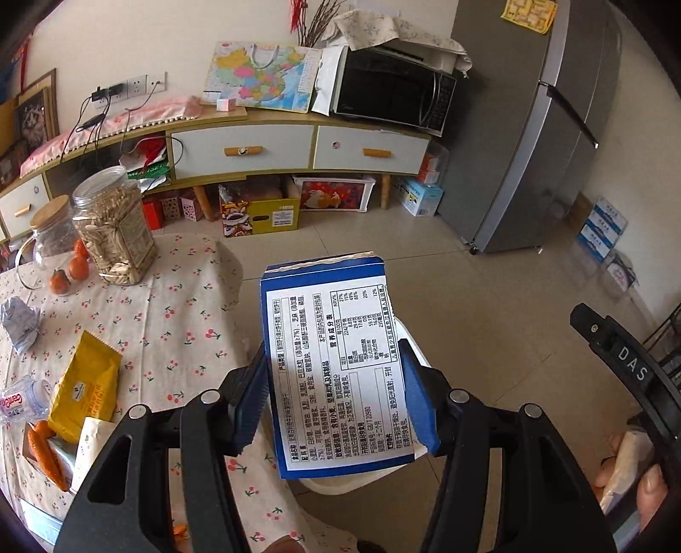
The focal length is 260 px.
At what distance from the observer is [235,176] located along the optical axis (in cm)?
80.1

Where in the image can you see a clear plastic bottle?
(23,400)

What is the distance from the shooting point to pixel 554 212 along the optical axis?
3.360 ft

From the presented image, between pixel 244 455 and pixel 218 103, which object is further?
pixel 218 103

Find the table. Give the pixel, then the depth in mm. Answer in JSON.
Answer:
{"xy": [183, 323], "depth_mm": 277}

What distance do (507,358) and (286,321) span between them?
2.812 ft

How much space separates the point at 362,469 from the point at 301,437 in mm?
30

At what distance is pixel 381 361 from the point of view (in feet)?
0.348

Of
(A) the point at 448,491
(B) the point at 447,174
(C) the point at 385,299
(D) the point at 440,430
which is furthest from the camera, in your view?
(B) the point at 447,174

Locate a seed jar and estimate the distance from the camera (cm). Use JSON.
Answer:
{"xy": [113, 225], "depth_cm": 22.9}

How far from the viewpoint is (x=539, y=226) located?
3.491 ft

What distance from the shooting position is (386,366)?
4.14 inches

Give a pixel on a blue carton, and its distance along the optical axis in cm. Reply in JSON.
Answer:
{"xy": [334, 362], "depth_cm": 10.7}

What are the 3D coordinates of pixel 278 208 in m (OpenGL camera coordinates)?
(-0.195, 0.254, -0.871)

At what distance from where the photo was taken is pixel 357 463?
0.300 feet

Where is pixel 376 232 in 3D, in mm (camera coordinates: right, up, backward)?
(168, 201, -1045)

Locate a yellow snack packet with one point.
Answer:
(83, 385)

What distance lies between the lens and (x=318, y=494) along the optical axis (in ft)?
1.294

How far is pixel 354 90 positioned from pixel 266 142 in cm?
33.2

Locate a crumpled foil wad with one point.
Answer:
(18, 319)

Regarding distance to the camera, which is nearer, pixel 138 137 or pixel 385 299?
pixel 385 299

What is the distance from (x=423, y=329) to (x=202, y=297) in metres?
0.621

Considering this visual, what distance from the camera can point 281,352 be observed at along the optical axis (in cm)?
10.8
